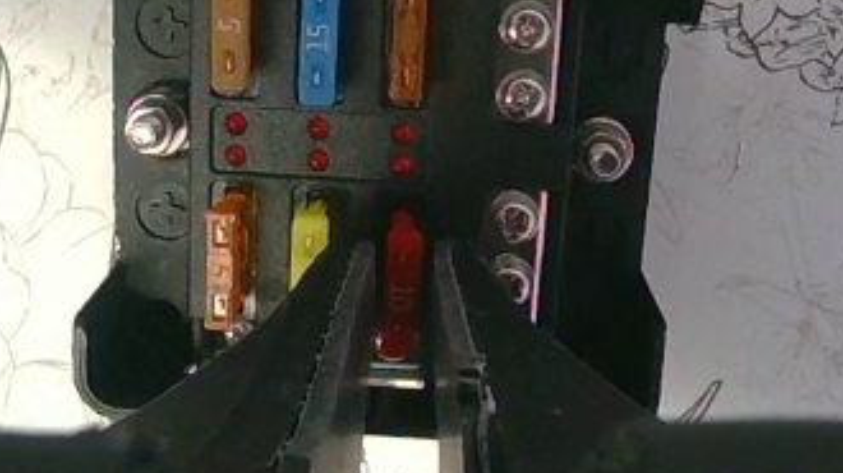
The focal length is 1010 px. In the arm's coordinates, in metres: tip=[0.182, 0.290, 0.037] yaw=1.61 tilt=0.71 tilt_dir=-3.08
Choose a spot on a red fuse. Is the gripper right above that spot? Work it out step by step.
Red fuse: at (404, 239)
Where the gripper would land: (378, 265)
Gap right in the picture ≈ 0.004 m
Gap up in the picture ≈ 0.004 m
Picture right, in the arm's axes = (cos(yaw), sin(yaw)) = (cos(1.61), sin(1.61)) = (-0.039, 0.999)
Picture up, in the arm's axes = (-sin(yaw), cos(yaw)) = (-0.999, -0.039)
Move = gap right × picture right + gap up × picture up = 0.004 × (-0.039, 0.999) + 0.004 × (-0.999, -0.039) = (-0.004, 0.004) m
Target = tip + move = (0.182, 0.290) + (-0.004, 0.004) = (0.178, 0.294) m
Length of the move = √((-0.004)² + 0.004²) = 0.006 m
Lined up (within 0.02 m)? 0.006 < 0.02, so yes
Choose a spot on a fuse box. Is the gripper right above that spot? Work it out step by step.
Fuse box: at (601, 37)
Where the gripper would land: (378, 265)
Gap right in the picture ≈ 0.033 m
Gap up in the picture ≈ 0.033 m
Picture right, in the arm's axes = (cos(yaw), sin(yaw)) = (cos(1.61), sin(1.61)) = (-0.039, 0.999)
Picture up, in the arm's axes = (-sin(yaw), cos(yaw)) = (-0.999, -0.039)
Move = gap right × picture right + gap up × picture up = 0.033 × (-0.039, 0.999) + 0.033 × (-0.999, -0.039) = (-0.034, 0.032) m
Target = tip + move = (0.182, 0.290) + (-0.034, 0.032) = (0.148, 0.322) m
Length of the move = √((-0.034)² + 0.032²) = 0.047 m
Lined up (within 0.02 m)? 0.047 ≥ 0.02, so no
